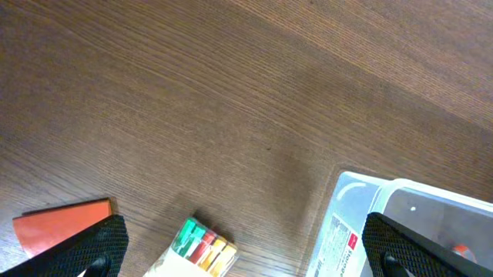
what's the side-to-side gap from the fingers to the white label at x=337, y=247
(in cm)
8.8 centimetres right.

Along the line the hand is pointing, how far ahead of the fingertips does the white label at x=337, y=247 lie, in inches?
About 3.9 inches.

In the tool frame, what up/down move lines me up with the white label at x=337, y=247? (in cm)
12.7 centimetres down.

